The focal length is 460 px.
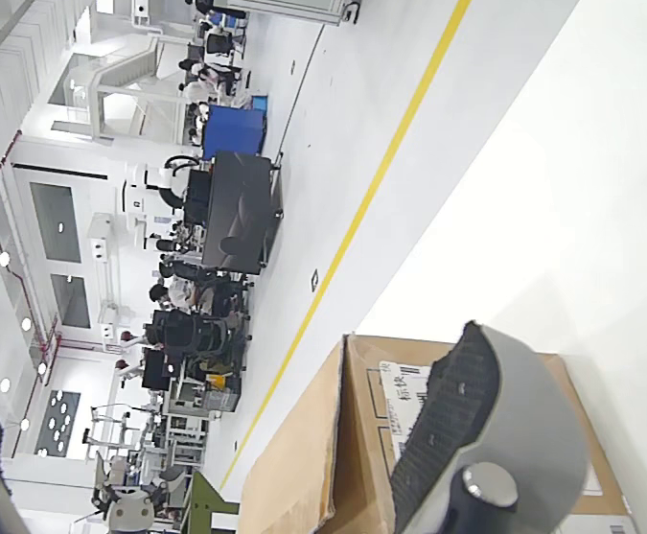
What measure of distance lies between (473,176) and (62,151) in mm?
7232

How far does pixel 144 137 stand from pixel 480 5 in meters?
5.62

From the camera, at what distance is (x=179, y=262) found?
14.345ft

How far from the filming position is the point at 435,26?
2.04 meters

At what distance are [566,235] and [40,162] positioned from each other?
24.627 feet

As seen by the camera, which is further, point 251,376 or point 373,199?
point 251,376

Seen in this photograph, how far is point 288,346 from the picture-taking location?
11.386ft

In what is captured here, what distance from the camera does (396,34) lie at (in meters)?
2.42

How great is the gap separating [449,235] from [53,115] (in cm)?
762.3

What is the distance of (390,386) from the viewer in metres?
0.30

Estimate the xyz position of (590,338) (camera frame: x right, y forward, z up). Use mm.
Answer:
(175, 333, -48)

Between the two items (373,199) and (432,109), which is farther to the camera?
(373,199)

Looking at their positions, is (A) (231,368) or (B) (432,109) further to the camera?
(A) (231,368)

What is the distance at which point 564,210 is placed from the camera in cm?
37.4

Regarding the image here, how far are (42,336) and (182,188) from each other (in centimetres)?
439.4

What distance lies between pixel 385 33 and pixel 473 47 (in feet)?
3.03

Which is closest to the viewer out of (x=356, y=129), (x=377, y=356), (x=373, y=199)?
(x=377, y=356)

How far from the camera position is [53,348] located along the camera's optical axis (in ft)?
20.80

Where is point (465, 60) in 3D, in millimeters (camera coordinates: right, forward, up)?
(478, 1801, 716)

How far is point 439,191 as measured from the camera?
182.2 cm

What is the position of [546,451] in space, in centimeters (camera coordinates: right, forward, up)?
(3.8, 8.3, -3.2)

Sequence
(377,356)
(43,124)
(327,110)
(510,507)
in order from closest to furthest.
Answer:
(510,507)
(377,356)
(327,110)
(43,124)

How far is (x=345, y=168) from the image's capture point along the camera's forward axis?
2871 mm
